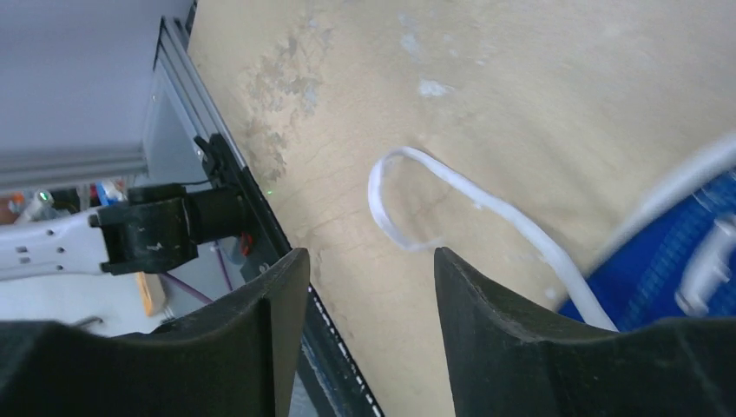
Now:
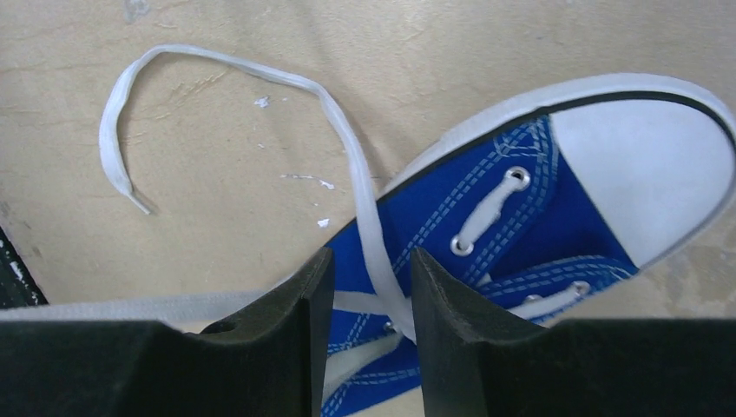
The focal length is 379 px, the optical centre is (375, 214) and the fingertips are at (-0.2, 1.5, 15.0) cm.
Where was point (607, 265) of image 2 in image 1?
out of view
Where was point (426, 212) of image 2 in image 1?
[640, 272]
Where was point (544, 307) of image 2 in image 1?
out of view
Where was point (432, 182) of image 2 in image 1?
[642, 245]
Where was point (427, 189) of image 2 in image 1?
[638, 252]
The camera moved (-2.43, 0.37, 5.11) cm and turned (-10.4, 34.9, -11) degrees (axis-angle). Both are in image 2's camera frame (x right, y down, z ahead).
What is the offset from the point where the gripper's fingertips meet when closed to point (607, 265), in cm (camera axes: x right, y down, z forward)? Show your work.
Same point in image 1: out of view, so can't triangulate
Depth by eye: about 13.9 cm
Right of the camera: about 8.7 cm
Down from the camera: about 1.9 cm
Offset = (right, down, depth) - fingertips = (8.7, 1.9, 13.9) - (-0.2, 1.5, 15.0) = (8.9, 0.4, -1.1) cm
Is that point where the fingertips would close? no
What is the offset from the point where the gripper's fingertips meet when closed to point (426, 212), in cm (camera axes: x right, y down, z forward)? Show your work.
Same point in image 1: (640, 272)
Lens distortion: small
With the camera's turn undone = (640, 272) rotated by (10.4, -34.9, 11) degrees = (368, 217)
Parallax in x = 368 - 426 = -58 px
Pixels from centre = 368 - 375 = -7 px
Depth = (focal length * move right - pixels from centre * move ahead) / parallax = (379 * (-2.43) - (-7) * 5.11) / (-58) = (-920.97 - (-35.77)) / (-58) = -885.2 / (-58) = 15.3 cm
Right of the camera = (x - centre x) * depth / focal length = (426 - 375) * 15.3 / 379 = 2.1 cm
Down from the camera = (y - centre y) * depth / focal length = (212 - 214) * 15.3 / 379 = -0.1 cm
Offset = (right, down, depth) - fingertips = (2.1, -0.1, 15.3) - (-0.2, 1.5, 15.0) = (2.3, -1.6, 0.3) cm
Is that point where the fingertips would close? maybe
